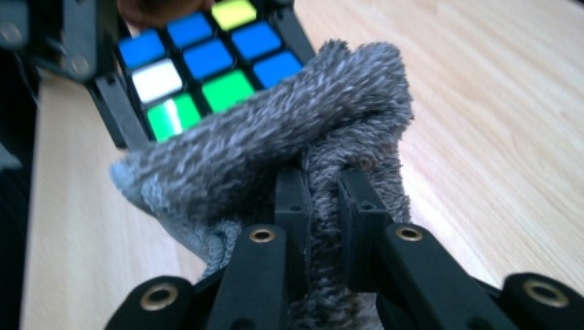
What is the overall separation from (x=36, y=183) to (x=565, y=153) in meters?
0.399

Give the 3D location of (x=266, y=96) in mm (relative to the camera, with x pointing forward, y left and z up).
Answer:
(82, 7, 19)

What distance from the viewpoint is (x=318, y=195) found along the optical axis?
89mm

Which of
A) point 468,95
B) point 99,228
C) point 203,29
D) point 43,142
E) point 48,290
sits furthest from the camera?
point 468,95

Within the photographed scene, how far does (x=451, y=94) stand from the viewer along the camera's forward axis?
0.893 feet

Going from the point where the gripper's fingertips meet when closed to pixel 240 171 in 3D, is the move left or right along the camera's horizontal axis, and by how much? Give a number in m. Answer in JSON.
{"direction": "left", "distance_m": 0.023}

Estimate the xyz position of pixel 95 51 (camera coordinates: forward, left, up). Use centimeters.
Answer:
(10.0, 6.6, 3.8)

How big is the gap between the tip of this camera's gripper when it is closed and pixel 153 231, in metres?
0.131

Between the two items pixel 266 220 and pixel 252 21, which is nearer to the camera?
pixel 266 220

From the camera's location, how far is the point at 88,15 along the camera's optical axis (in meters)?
0.100

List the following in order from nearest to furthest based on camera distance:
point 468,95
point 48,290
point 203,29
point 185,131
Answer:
point 185,131 < point 203,29 < point 48,290 < point 468,95

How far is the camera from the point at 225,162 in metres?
0.090

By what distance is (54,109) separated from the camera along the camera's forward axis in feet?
0.817

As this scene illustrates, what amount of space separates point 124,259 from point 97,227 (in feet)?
0.102

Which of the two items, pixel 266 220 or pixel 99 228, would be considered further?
pixel 99 228

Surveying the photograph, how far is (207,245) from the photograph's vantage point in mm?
88

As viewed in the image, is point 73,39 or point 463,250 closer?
point 73,39

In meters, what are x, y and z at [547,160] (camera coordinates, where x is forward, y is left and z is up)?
(0.232, -0.200, 0.004)

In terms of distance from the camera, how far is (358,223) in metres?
0.072

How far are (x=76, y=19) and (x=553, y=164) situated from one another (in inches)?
12.13

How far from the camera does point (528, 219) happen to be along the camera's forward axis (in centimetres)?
20.3

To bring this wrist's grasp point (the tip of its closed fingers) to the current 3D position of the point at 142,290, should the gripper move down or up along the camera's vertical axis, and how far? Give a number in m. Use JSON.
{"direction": "down", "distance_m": 0.018}

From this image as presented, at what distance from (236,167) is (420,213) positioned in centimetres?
15.8

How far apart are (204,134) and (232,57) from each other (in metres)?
0.041

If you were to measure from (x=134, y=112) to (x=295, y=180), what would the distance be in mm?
59

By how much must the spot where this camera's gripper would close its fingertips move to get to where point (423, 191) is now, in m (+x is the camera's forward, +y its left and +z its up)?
(0.101, -0.086, -0.013)

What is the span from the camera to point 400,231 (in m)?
0.070
